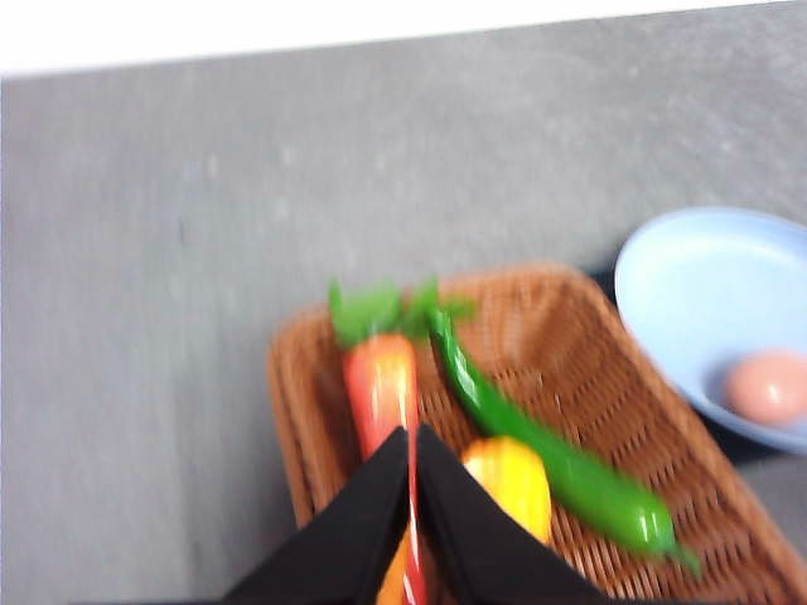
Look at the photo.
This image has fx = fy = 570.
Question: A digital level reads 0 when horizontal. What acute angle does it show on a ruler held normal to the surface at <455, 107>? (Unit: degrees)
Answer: 90

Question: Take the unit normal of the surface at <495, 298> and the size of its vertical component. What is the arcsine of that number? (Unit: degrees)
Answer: 20

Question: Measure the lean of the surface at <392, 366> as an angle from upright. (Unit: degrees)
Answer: 68

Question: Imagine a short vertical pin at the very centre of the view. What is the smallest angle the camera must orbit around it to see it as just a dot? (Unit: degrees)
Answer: 41

